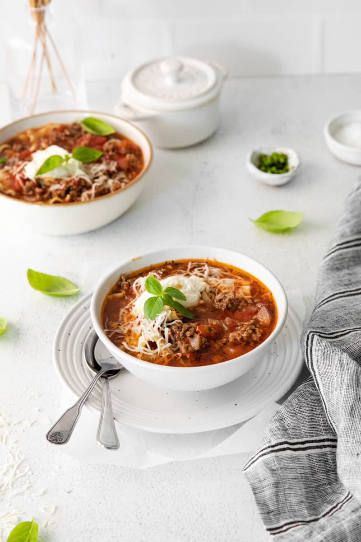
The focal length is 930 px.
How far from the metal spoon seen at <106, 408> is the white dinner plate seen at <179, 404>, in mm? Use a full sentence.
In the real scene, the white dinner plate seen at <179, 404> and the metal spoon seen at <106, 408> are separated by 58 millimetres, point to point.
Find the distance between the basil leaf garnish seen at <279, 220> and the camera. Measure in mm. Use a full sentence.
The z-distance from the camera to the basil leaf garnish seen at <279, 220> is 977 millimetres.
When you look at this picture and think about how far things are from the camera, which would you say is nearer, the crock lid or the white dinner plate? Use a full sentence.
Of the crock lid and the white dinner plate, the lower depth value goes to the white dinner plate.
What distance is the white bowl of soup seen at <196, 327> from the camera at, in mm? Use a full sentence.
The white bowl of soup seen at <196, 327> has a depth from the camera of 735 millimetres.
